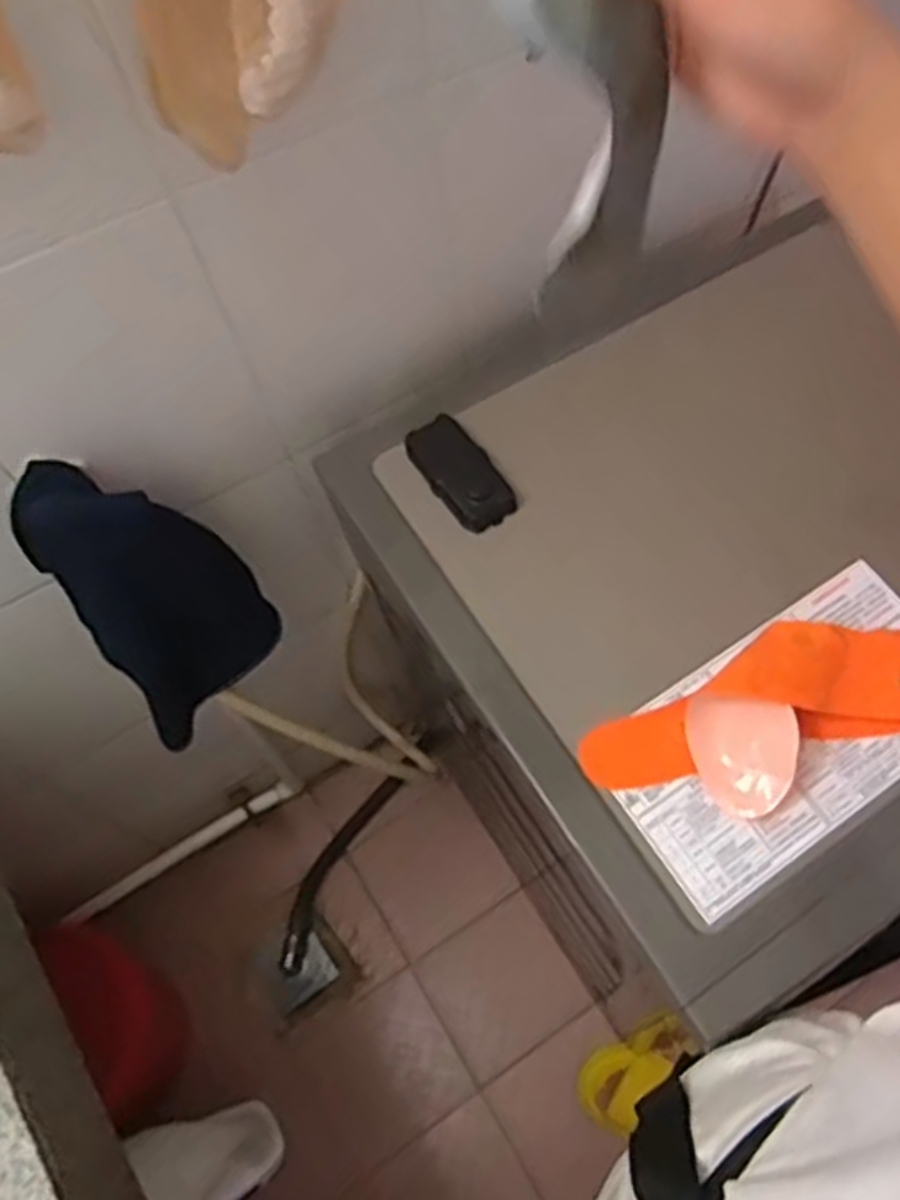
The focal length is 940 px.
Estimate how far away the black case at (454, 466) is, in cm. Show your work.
Opposite edges: (424, 424), (497, 525)
True span: about 10.3 cm
Span in pixels = sqrt((497 - 424)^2 + (525 - 424)^2) = 125 px
Depth = focal length * true span / span in pixels = 940 * 10.3 / 125 = 77.5 cm
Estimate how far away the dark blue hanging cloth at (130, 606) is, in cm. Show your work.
Opposite edges: (35, 460), (210, 699)
True span: about 24.8 cm
Span in pixels = sqrt((210 - 35)^2 + (699 - 460)^2) = 296 px
Depth = focal length * true span / span in pixels = 940 * 24.8 / 296 = 78.8 cm
